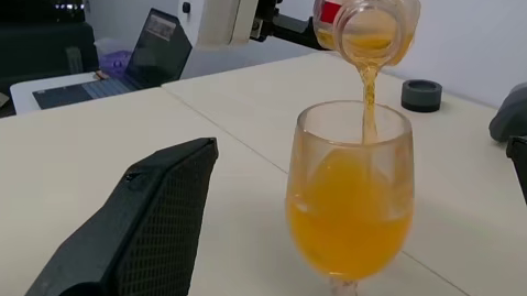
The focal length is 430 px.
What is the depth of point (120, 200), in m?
0.07
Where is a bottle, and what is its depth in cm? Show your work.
Location: (364, 21)
Edges: (313, 13), (414, 33)
Size in the image = sqrt((414 - 313)**2 + (33 - 13)**2) = 103 px
Real size ~ 5.7 cm
Distance from the camera = focal length * real size / size in the image = 430 * 5.7 / 103 = 23.8 cm
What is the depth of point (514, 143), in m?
0.10
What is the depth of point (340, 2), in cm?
23.7
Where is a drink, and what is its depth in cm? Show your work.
Location: (350, 217)
Edges: (288, 190), (405, 235)
Size in the image = sqrt((405 - 288)**2 + (235 - 190)**2) = 125 px
Real size ~ 6.9 cm
Distance from the camera = focal length * real size / size in the image = 430 * 6.9 / 125 = 23.7 cm
